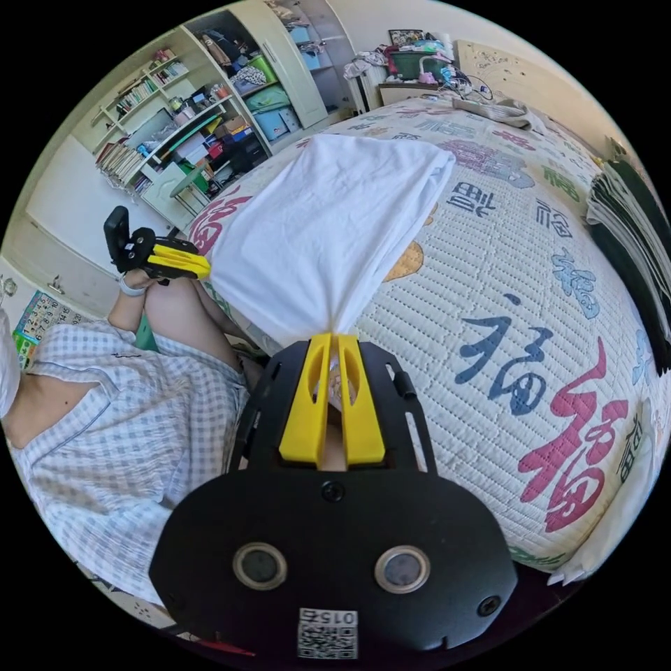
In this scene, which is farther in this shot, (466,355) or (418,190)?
(418,190)

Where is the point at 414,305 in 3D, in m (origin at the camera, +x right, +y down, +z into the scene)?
(0.067, -0.030, 0.157)

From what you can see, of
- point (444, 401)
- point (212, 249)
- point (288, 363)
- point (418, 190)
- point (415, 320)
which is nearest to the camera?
point (288, 363)

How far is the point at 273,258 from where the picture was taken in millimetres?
211

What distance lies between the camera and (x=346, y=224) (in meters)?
0.20

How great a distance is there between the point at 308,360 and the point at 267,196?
1.066ft

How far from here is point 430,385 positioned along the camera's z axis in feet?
0.44

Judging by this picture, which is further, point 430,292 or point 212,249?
point 212,249

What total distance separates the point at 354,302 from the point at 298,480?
0.14 meters

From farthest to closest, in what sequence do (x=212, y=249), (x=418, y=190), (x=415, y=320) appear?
(x=212, y=249), (x=418, y=190), (x=415, y=320)

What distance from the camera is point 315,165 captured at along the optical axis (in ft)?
0.84

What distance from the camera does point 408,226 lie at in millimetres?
181

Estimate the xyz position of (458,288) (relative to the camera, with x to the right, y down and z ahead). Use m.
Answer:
(0.109, -0.046, 0.150)

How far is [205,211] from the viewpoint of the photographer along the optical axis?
1.060ft

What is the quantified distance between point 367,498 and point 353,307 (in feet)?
0.47

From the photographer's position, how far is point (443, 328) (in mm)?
142

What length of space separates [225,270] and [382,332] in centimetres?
22.4

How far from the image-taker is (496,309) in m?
0.13

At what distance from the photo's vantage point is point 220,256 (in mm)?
248

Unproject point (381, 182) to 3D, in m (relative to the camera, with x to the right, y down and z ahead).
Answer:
(0.062, -0.210, 0.206)

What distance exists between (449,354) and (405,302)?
57 millimetres

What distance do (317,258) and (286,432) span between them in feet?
0.56

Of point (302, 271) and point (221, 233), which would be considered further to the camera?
point (221, 233)
